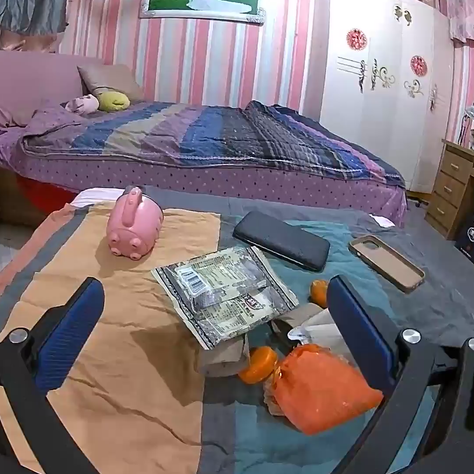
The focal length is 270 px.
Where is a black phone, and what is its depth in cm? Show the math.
Position in the image: (282, 245)
Edge pixels: (240, 220), (327, 260)
Span in pixels = sqrt((327 - 240)**2 + (260 - 220)**2) = 96 px
True span ~ 15.5 cm
Depth = focal length * true span / span in pixels = 270 * 15.5 / 96 = 43.6 cm
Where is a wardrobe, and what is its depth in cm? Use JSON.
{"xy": [376, 70], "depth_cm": 191.7}
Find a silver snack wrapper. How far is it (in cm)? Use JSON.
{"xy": [227, 298], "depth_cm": 24.2}
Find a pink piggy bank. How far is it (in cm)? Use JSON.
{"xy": [135, 228], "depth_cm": 34.5}
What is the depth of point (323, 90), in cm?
207.4
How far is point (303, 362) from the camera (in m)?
0.18
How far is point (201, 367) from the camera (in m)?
0.21
